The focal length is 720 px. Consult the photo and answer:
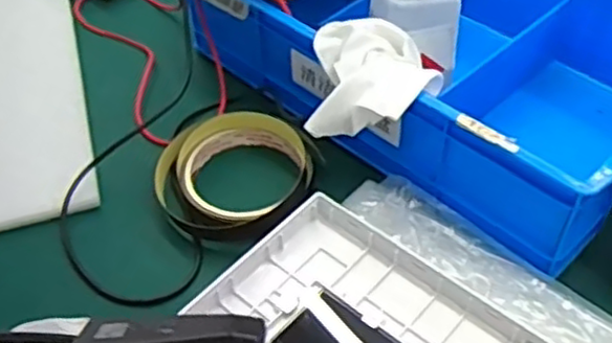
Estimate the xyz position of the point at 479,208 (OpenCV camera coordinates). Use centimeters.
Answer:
(10.5, 2.3, 44.0)

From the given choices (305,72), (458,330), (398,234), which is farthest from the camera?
(305,72)

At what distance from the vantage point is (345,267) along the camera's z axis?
0.429 metres

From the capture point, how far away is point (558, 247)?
41.5 cm

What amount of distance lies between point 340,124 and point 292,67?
3.52 inches

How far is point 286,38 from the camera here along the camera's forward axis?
49.7cm

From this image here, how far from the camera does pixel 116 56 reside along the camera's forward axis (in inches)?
24.32

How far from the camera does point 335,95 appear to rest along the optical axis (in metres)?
0.437

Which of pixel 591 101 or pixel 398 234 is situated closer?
pixel 398 234

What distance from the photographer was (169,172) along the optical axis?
48.5cm

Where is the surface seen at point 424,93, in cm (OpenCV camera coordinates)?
(6.9, -4.5, 42.2)

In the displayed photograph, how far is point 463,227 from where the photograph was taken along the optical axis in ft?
1.434

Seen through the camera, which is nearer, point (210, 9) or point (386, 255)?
point (386, 255)

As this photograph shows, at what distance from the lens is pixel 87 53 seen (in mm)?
594

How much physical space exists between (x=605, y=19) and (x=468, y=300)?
9.94 inches

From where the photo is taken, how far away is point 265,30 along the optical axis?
512 millimetres

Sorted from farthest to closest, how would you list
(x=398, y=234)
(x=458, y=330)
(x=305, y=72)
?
1. (x=305, y=72)
2. (x=398, y=234)
3. (x=458, y=330)

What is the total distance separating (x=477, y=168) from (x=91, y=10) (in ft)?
1.247

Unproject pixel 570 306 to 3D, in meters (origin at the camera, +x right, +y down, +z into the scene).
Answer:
(0.146, 0.075, 0.402)

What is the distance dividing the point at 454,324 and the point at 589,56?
253 millimetres

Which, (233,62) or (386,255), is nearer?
(386,255)

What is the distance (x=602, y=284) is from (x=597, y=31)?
19.6 cm
